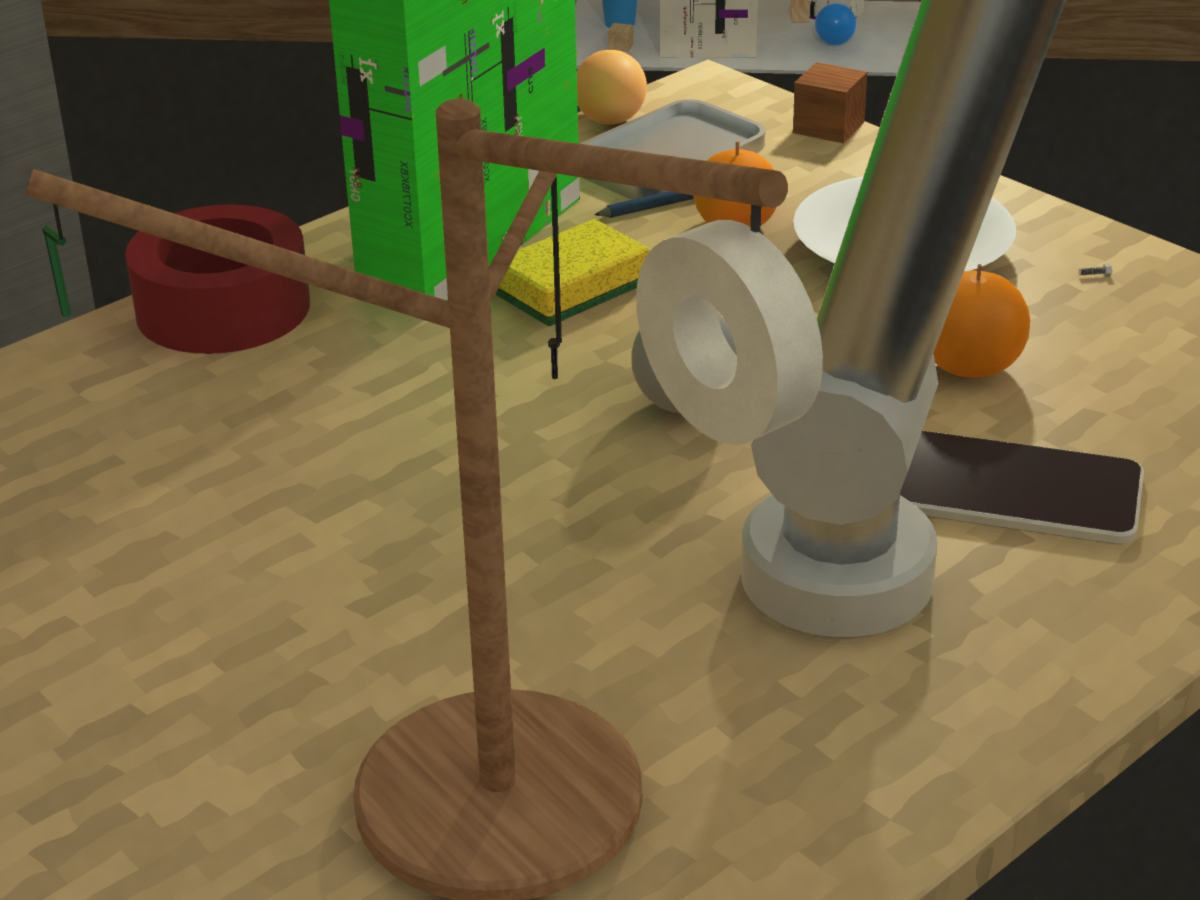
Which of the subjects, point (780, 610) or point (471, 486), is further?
point (780, 610)

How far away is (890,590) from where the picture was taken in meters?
1.060

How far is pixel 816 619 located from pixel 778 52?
7.769 feet

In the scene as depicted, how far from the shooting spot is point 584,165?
0.710 metres

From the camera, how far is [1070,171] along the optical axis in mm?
3542

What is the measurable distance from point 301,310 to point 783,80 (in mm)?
2650

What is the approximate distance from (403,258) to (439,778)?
46.4 centimetres

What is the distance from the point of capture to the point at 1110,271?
4.542ft

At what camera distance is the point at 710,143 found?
1562 millimetres

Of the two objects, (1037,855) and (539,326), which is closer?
(539,326)

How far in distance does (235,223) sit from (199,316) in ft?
0.317

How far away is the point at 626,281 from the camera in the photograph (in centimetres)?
137.5

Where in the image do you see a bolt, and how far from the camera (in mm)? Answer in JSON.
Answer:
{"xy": [1097, 270], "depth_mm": 1386}

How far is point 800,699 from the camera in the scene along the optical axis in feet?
3.401

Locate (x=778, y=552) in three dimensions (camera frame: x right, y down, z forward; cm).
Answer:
(9.4, 5.4, 108.1)

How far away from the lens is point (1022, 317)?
125.5 centimetres

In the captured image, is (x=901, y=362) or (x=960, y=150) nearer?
(x=960, y=150)

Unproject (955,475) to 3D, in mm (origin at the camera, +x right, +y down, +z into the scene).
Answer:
(204, 15, 1183)
